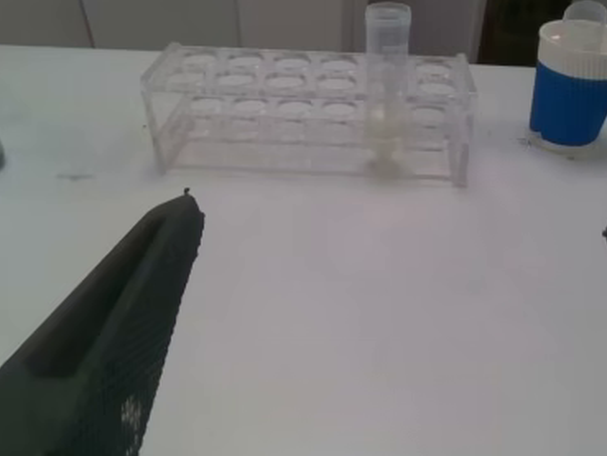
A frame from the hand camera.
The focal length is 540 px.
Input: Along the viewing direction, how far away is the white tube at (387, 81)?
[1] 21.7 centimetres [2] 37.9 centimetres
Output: [2] 37.9 centimetres
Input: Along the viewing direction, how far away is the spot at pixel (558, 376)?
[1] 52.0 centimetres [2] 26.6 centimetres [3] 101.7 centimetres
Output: [2] 26.6 centimetres
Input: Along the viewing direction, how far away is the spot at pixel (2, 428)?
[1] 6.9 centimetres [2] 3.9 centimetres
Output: [1] 6.9 centimetres
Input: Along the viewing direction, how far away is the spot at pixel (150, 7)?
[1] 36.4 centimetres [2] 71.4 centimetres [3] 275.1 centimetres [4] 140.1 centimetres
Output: [4] 140.1 centimetres
